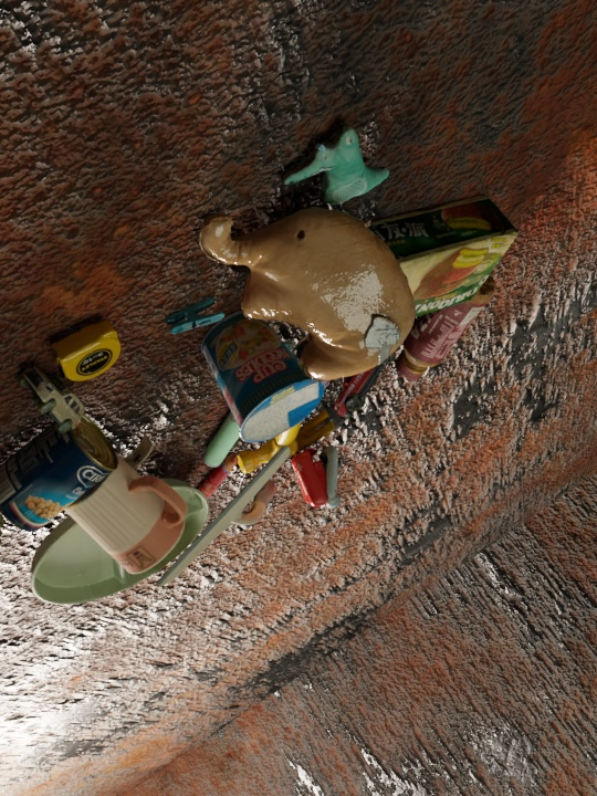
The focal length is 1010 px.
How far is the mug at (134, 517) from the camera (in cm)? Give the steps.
Opposite edges: (100, 483), (171, 551)
Physical size parallel to the image plane: about 10.1 cm
Size in the image = sqrt((171 - 100)^2 + (551 - 483)^2) = 98 px
Depth = focal length * physical size / size in the image = 1010 * 10.1 / 98 = 104.1 cm
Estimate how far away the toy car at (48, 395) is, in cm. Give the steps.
Opposite edges: (22, 370), (78, 424)
Physical size parallel to the image plane: about 7.1 cm
Size in the image = sqrt((78 - 22)^2 + (424 - 370)^2) = 78 px
Depth = focal length * physical size / size in the image = 1010 * 7.1 / 78 = 91.9 cm
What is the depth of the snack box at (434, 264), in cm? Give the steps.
Opposite edges: (402, 272), (506, 217)
Physical size parallel to the image plane: about 12.5 cm
Size in the image = sqrt((506 - 402)^2 + (272 - 217)^2) = 118 px
Depth = focal length * physical size / size in the image = 1010 * 12.5 / 118 = 107.0 cm
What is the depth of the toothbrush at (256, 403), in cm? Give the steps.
Opposite edges: (218, 325), (217, 466)
Physical size parallel to the image plane: about 16.6 cm
Size in the image = sqrt((218 - 217)^2 + (466 - 325)^2) = 141 px
Depth = focal length * physical size / size in the image = 1010 * 16.6 / 141 = 118.9 cm
